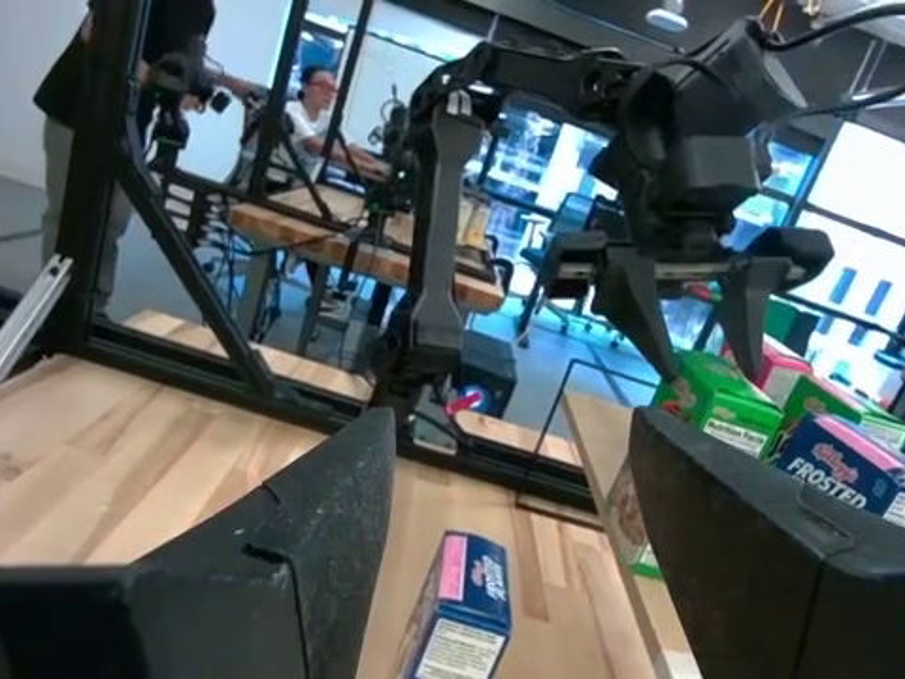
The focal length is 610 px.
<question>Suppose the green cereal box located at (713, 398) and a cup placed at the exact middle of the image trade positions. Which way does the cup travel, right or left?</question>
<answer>right</answer>
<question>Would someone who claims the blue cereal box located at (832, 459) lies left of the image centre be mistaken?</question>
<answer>yes</answer>
